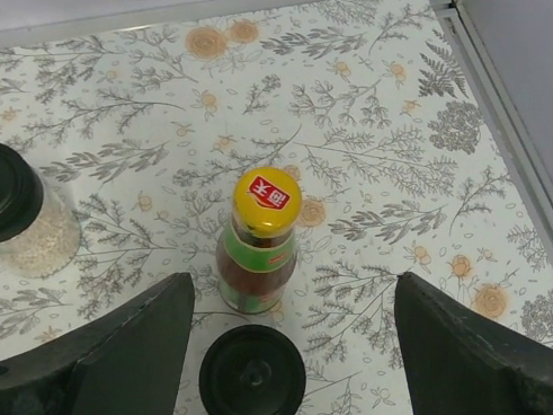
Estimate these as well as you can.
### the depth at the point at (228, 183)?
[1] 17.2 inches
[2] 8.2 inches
[1]

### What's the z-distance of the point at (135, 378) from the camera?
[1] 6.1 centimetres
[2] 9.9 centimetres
[2]

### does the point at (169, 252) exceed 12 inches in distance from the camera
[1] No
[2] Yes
[2]

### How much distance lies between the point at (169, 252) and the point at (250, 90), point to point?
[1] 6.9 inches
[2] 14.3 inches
[1]

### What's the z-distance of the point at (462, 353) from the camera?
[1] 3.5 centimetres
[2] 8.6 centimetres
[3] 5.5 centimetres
[2]

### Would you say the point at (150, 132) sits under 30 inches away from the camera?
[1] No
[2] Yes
[2]

